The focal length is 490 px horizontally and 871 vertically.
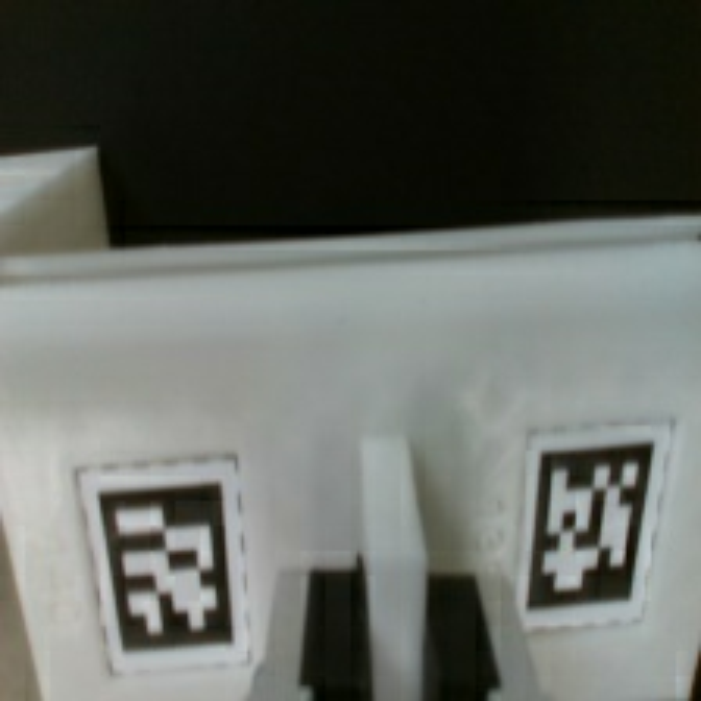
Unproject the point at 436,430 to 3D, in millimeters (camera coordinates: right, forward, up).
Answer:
(18, 108, -11)

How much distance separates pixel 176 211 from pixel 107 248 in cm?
1.9

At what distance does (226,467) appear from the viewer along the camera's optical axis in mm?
108

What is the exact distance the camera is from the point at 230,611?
118 mm

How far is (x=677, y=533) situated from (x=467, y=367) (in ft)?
0.196

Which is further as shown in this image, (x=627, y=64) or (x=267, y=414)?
(x=627, y=64)

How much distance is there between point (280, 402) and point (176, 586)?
37 mm

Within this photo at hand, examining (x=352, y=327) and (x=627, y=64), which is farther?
(x=627, y=64)

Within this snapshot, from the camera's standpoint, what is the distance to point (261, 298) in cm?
9.9

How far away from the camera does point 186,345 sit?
0.101 metres

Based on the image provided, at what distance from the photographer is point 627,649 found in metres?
0.127

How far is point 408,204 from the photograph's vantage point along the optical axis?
0.439 ft

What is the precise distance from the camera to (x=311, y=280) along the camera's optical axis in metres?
0.099

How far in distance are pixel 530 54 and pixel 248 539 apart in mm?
98

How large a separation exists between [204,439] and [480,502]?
2.45 inches

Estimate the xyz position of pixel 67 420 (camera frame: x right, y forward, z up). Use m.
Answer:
(-0.060, 0.104, -0.009)

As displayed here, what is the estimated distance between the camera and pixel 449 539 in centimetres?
11.6

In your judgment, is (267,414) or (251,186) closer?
(267,414)

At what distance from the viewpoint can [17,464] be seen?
4.15 inches

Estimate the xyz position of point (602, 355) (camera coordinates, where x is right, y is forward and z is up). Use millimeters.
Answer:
(53, 106, -1)

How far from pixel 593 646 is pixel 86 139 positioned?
0.481ft
